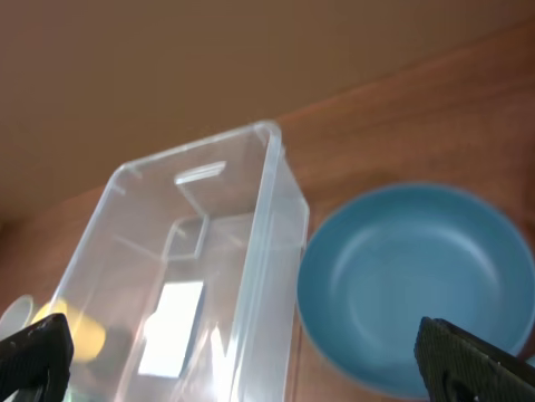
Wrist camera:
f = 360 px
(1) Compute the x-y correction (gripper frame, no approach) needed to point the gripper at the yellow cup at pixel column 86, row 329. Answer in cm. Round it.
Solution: 21 cm to the left and 26 cm down.
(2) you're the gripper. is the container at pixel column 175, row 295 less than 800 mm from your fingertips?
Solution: Yes.
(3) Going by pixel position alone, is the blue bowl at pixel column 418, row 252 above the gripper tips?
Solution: Yes.
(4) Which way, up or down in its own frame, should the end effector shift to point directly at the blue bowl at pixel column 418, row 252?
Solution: Down.
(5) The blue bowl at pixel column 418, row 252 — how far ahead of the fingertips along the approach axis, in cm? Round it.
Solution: 25 cm.
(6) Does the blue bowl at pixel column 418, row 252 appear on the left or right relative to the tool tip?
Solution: Right.
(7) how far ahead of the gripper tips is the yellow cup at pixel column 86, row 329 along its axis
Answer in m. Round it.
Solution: 0.26 m.
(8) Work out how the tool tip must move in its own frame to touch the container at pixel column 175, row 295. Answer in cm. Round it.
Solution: 11 cm to the left, 26 cm down and 34 cm forward.
